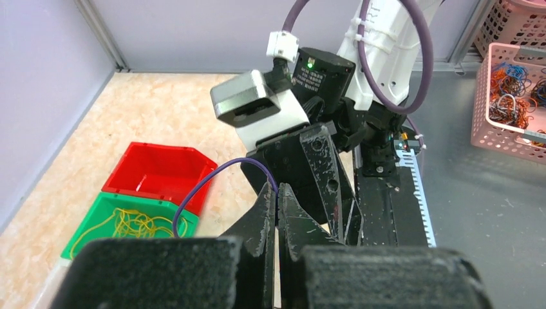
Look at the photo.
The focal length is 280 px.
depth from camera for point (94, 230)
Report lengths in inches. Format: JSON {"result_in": 18.6}
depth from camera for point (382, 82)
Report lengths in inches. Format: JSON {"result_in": 17.9}
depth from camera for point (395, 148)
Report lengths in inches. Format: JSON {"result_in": 24.3}
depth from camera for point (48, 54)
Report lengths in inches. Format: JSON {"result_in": 26.4}
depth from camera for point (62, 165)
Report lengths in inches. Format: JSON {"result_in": 25.7}
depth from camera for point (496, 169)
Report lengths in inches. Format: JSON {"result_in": 22.4}
